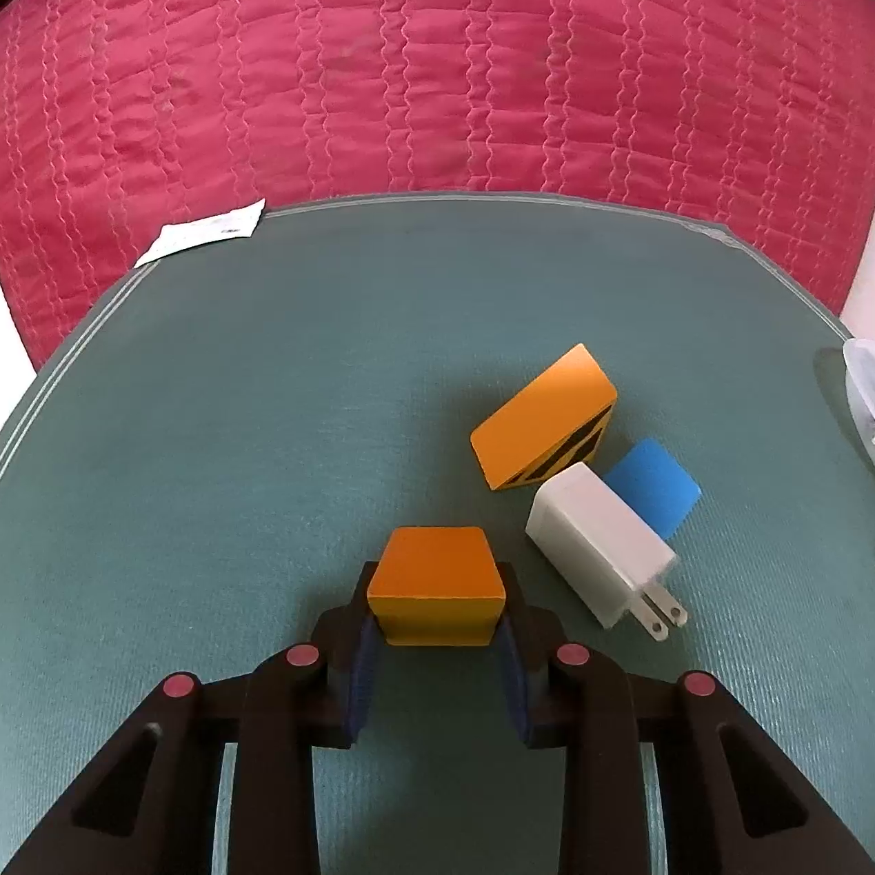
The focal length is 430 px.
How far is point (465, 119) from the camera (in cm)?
39.1
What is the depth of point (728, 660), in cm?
10.8
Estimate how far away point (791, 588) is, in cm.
12.2
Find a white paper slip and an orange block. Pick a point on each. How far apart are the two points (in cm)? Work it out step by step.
White paper slip: pixel (238, 223), depth ≈ 37.4 cm
Orange block: pixel (437, 589), depth ≈ 9.6 cm
Gap across the image ≈ 36.7 cm
Depth gap = 37.4 − 9.6 = 27.8 cm
Distance = √(gap across the image² + depth gap²) = √(36.7² + 27.8²) = 46.0 cm
